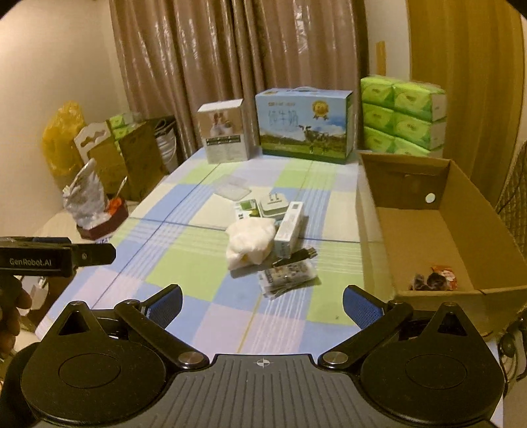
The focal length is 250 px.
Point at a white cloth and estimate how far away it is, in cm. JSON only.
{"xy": [251, 235], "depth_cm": 39.3}
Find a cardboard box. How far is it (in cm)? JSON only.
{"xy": [407, 233], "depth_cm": 41.5}
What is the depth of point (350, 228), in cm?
45.4
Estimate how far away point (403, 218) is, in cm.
45.0
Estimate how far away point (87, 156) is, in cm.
107.3
